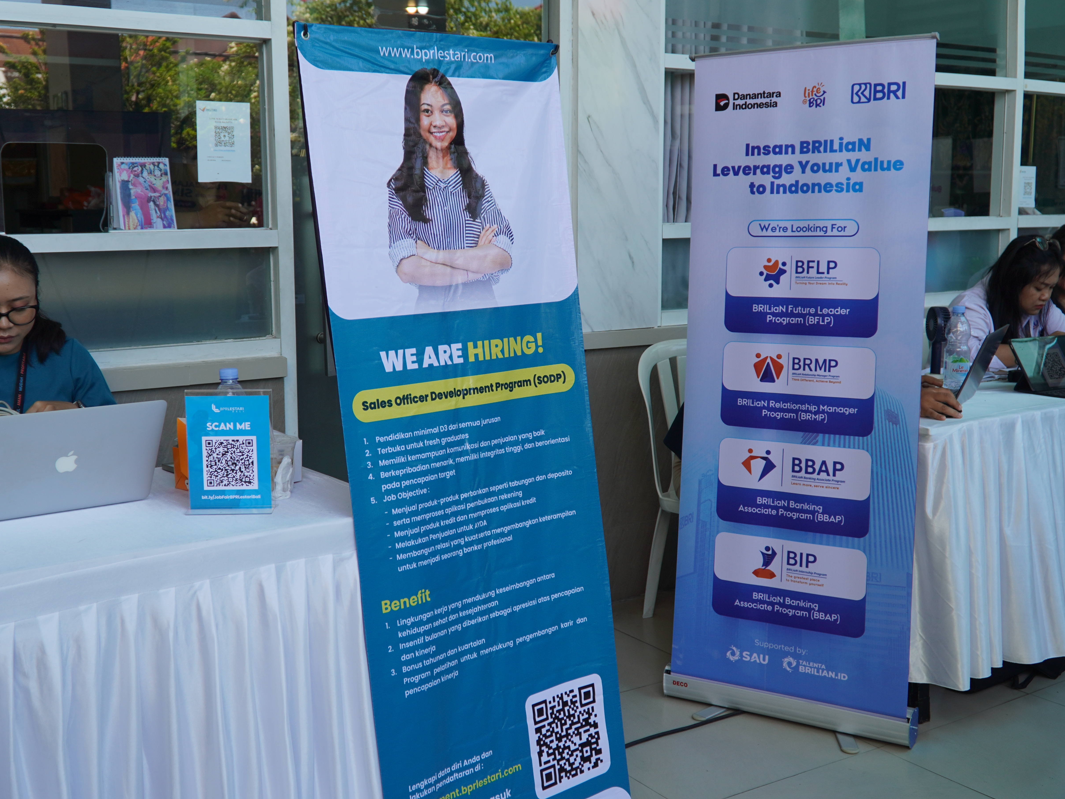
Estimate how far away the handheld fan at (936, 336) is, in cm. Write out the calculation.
Edges: (941, 306), (930, 373)
True size ≈ 21.2 cm
Size in pixels = sqrt((941 - 930)^2 + (373 - 306)^2) = 68 px
Focal length ≈ 1110 px
Depth = focal length * true size / size in pixels = 1110 * 21.2 / 68 = 346.1 cm
